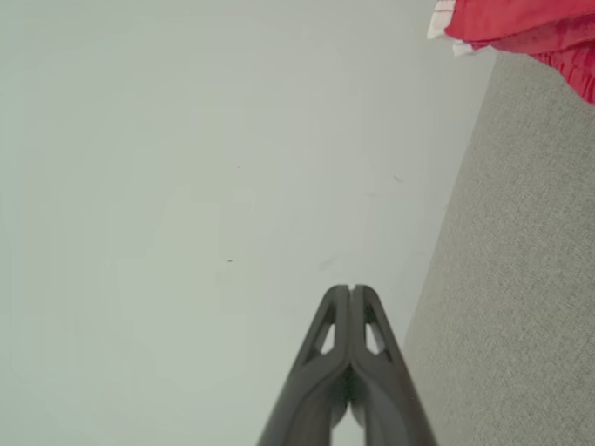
Input: quick check: the point at (575, 213) or the point at (542, 30) closer to cam?
Output: the point at (542, 30)
Input: What's the distance from my viewpoint to the point at (81, 122)? No need to be exact.
Output: 55 centimetres
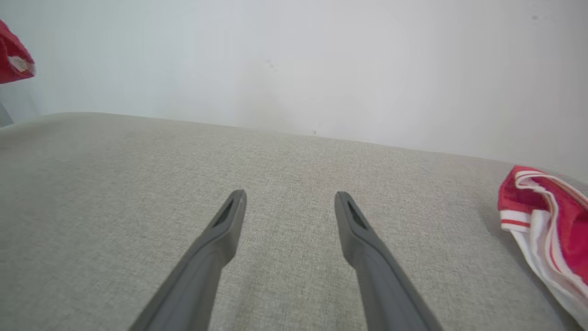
Input: quick check: the point at (276, 141) or the point at (158, 21) closer to cam?
Output: the point at (276, 141)
Input: What's the distance from my viewpoint to the point at (150, 57)? No need to be exact.
Output: 63 centimetres
